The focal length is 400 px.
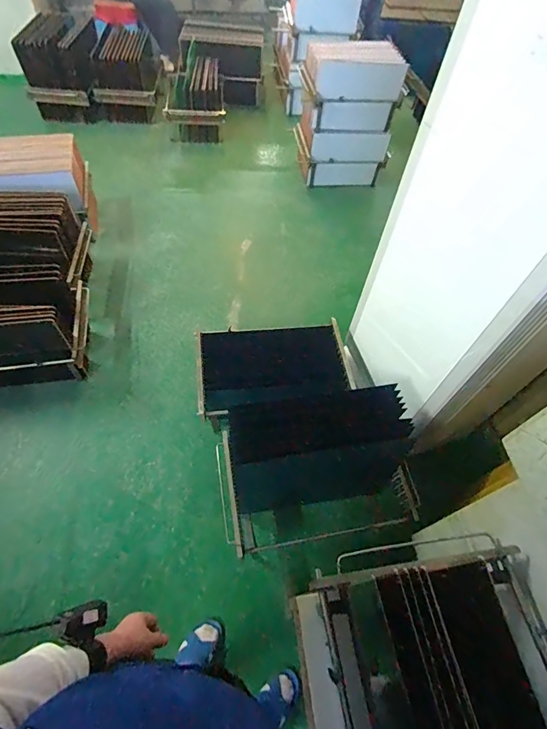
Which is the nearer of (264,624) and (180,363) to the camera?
(264,624)

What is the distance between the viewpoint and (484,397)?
1.48 metres

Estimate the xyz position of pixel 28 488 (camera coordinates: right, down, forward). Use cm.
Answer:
(-92.1, 46.6, 148.7)

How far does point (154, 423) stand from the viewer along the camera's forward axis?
1.68 metres

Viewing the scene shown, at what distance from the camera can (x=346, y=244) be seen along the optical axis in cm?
244.8

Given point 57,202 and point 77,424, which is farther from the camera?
point 57,202

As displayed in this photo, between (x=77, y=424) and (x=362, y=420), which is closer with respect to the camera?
(x=362, y=420)

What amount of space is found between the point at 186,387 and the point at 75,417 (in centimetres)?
47.5

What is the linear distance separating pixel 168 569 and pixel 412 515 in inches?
33.91

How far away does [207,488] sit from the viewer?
1548 millimetres

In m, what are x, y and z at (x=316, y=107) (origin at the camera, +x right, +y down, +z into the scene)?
(0.258, -1.545, 2.378)

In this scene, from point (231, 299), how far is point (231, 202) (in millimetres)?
922

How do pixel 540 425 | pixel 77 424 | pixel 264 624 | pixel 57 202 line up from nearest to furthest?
pixel 540 425 < pixel 264 624 < pixel 77 424 < pixel 57 202

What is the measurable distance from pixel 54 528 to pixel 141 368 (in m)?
0.73

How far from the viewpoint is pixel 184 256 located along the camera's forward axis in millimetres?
2320

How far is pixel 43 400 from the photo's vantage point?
169.9 cm

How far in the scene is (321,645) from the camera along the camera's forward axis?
82.1 cm

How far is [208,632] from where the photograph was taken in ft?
4.06

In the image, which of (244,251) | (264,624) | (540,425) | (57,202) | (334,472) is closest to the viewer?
(540,425)

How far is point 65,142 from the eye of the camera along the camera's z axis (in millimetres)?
2080

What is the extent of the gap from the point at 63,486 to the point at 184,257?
4.539 ft

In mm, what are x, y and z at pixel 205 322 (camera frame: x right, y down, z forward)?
(-348, -214, 2030)

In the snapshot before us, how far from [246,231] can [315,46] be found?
1.07 m
